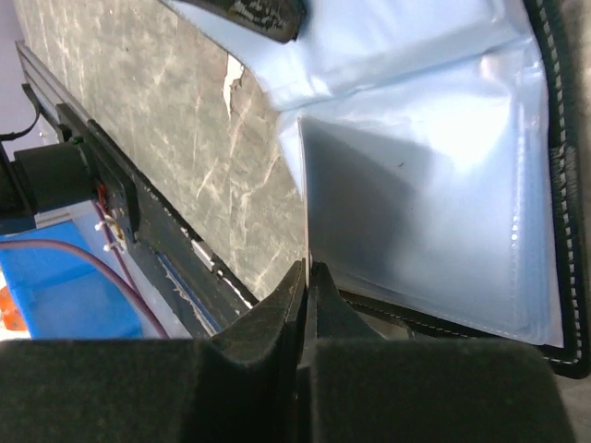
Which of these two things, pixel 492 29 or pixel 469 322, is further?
pixel 469 322

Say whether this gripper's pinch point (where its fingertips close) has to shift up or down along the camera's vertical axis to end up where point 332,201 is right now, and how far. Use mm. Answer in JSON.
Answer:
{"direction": "up", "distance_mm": 25}

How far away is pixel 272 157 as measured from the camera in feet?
0.59

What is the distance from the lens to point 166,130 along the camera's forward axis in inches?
10.64

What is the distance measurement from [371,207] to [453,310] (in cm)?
4.1

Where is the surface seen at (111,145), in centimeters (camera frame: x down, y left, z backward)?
(-7.2, 17.2, -38.8)

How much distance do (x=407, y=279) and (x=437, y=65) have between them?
0.07 m

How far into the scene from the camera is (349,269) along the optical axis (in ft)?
0.48

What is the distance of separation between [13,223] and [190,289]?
0.18 m

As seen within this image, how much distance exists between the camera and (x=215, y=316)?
31.3 cm

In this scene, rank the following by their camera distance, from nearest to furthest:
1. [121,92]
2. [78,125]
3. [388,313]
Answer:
[388,313], [121,92], [78,125]

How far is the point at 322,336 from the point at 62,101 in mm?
530

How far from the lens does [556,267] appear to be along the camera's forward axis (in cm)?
9.2

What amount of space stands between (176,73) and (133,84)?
0.08 metres

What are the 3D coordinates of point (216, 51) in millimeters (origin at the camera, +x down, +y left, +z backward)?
(-80, 37, -190)

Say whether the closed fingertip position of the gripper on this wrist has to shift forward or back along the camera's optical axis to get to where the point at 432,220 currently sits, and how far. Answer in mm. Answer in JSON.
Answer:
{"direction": "back", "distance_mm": 36}

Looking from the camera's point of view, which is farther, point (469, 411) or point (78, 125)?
point (78, 125)

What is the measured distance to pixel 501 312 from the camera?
104 millimetres

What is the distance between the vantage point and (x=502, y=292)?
0.334ft

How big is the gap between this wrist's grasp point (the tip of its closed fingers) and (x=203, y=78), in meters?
0.12

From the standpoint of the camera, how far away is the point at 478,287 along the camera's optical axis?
0.11 m

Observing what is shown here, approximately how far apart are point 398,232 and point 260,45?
3.13 inches

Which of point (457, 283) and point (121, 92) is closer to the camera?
point (457, 283)

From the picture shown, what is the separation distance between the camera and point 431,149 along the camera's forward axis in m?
0.11

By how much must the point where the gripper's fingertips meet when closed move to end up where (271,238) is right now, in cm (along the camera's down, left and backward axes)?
(-0.9, 1.7, -5.7)

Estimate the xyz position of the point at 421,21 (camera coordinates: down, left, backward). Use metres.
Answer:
(-0.049, -0.031, -0.095)

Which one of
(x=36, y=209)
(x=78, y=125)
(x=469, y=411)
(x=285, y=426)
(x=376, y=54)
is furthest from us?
(x=78, y=125)
